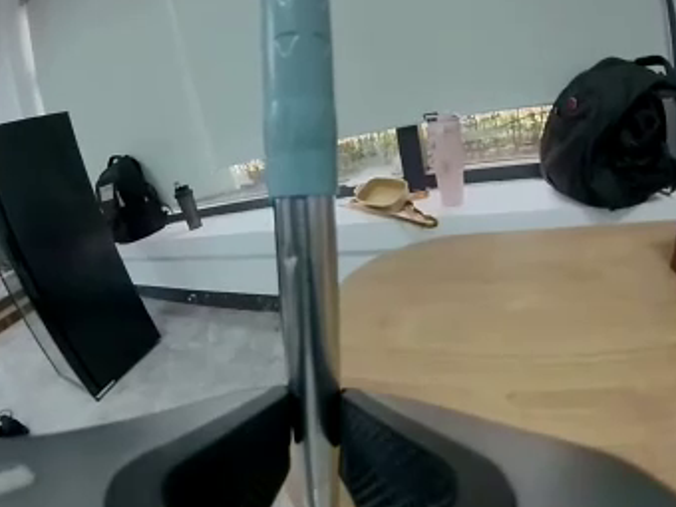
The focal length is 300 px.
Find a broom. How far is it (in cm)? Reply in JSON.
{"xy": [295, 42], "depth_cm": 8.3}
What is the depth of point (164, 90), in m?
1.232
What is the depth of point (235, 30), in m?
0.976
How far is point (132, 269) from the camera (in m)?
1.675
